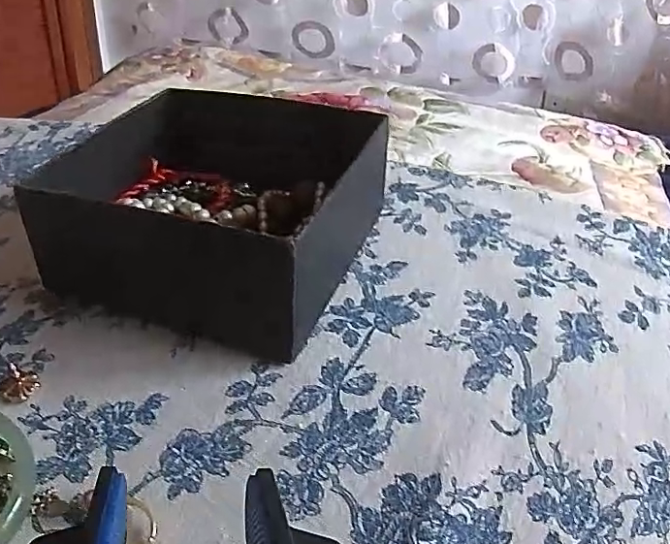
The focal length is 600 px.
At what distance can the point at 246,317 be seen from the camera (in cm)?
21.6

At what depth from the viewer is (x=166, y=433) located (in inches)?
7.64

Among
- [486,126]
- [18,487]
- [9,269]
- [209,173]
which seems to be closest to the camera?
[18,487]

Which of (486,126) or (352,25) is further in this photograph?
(352,25)

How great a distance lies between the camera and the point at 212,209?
0.28m

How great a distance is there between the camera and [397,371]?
22.7 centimetres

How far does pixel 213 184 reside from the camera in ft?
0.96

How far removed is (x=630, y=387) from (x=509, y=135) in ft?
3.52

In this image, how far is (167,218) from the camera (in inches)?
8.00

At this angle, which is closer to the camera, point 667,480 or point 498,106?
point 667,480

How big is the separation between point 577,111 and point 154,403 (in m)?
2.12

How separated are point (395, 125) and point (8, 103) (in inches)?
33.29

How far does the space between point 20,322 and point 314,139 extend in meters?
0.17

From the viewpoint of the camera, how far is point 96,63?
2291mm

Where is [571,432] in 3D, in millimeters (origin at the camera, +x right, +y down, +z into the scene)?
(91, 56, 206)

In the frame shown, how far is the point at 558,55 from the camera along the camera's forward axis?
6.250 ft

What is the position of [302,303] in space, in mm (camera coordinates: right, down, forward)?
(-12, 11, 216)
